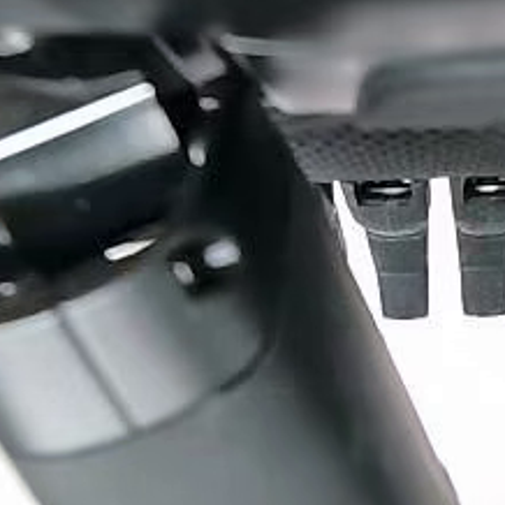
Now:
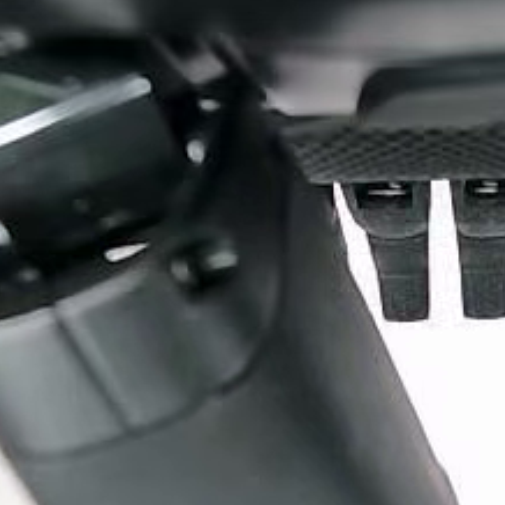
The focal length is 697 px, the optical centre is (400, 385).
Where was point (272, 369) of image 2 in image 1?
on the gripper
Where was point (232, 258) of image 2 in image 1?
on the gripper
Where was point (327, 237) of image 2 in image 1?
on the gripper
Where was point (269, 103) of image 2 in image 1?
on the gripper
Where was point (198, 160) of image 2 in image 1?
on the gripper
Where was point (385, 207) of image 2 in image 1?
on the gripper
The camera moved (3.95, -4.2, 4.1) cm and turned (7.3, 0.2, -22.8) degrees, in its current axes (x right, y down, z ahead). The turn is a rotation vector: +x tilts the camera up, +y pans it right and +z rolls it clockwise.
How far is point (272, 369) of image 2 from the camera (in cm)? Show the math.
Same point in image 1: it moves with the camera, so can't triangulate
Depth by eye ≈ 5.6 cm
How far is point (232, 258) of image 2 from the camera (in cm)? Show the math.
Same point in image 1: it moves with the camera, so can't triangulate
Depth by eye ≈ 5.4 cm
